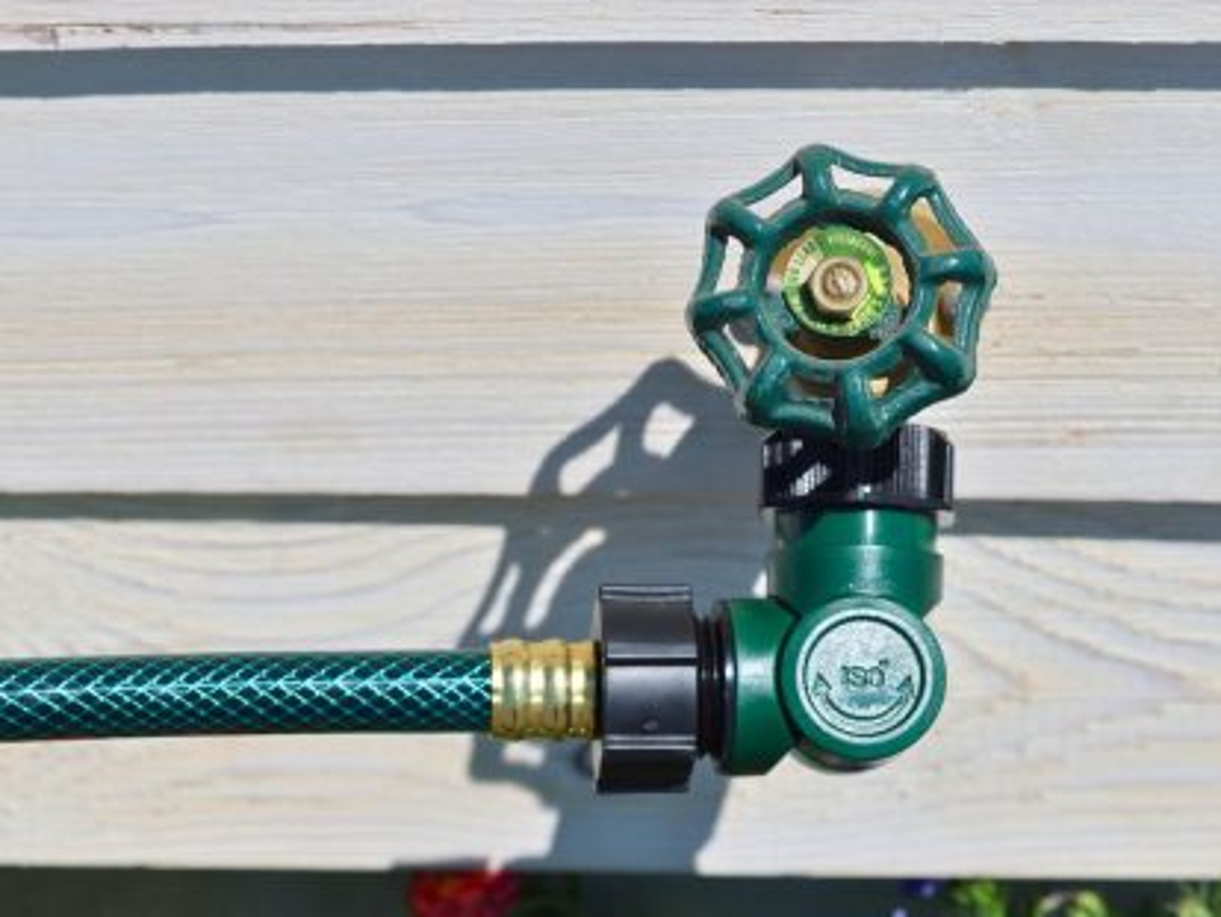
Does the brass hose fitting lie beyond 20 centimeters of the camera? yes
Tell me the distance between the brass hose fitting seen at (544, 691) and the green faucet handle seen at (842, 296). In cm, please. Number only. 9.4
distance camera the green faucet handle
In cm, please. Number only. 47.7
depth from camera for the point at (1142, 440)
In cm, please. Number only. 58.0
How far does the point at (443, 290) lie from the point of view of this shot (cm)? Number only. 56.9
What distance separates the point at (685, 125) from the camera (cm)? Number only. 55.8
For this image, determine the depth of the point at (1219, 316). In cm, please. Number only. 57.1
